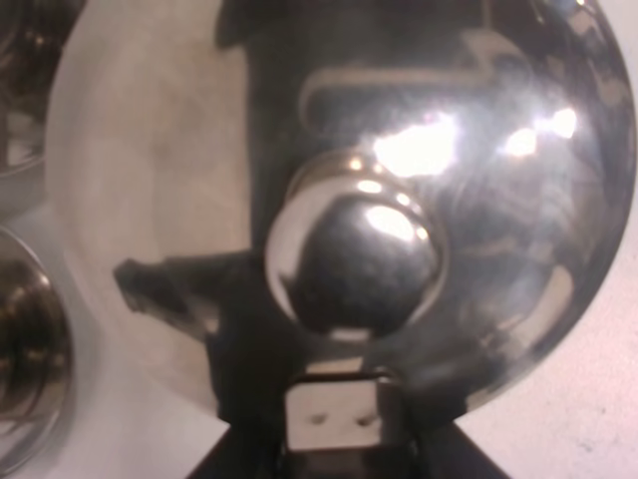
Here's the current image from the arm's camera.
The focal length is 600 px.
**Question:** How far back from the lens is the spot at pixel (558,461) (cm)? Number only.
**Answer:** 19.3

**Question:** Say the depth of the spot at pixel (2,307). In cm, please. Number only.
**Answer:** 19.1

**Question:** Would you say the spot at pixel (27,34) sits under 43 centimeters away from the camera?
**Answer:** Yep.

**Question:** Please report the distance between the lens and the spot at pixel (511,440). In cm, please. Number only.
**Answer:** 19.4

